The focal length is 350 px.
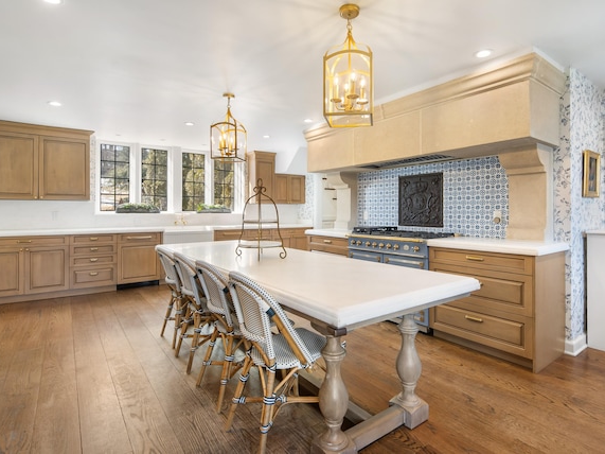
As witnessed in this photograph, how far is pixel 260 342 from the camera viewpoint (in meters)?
1.62

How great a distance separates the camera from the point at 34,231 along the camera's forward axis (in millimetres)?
4645

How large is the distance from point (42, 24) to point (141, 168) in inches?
153

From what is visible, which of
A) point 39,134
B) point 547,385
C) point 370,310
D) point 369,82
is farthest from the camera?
point 39,134

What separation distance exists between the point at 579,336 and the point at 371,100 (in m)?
2.71

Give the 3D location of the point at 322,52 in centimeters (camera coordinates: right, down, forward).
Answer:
(15, -131, 264)

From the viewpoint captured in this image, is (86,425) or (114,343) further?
(114,343)

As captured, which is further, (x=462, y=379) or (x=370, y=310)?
(x=462, y=379)

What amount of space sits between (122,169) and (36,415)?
4.64 metres

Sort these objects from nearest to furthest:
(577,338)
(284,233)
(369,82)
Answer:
(369,82), (577,338), (284,233)

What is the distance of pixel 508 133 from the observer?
2.65 metres

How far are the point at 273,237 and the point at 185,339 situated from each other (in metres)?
3.50

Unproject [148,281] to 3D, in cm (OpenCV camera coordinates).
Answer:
(-239, 85, 555)

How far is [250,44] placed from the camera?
2521mm

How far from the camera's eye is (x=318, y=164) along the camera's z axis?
4676 millimetres

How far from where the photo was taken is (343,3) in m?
1.99

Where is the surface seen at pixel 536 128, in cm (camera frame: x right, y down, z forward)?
(176, -73, 259)

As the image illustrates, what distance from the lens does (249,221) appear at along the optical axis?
252cm

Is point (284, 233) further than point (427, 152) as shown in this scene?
Yes

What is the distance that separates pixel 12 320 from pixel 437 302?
14.3 ft

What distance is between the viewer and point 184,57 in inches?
108

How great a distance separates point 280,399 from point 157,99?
328 cm

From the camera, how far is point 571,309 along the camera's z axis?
281cm
